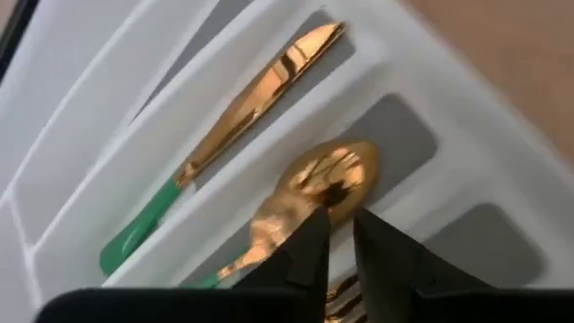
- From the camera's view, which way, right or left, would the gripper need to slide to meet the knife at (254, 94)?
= left
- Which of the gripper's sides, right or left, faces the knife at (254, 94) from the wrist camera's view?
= left
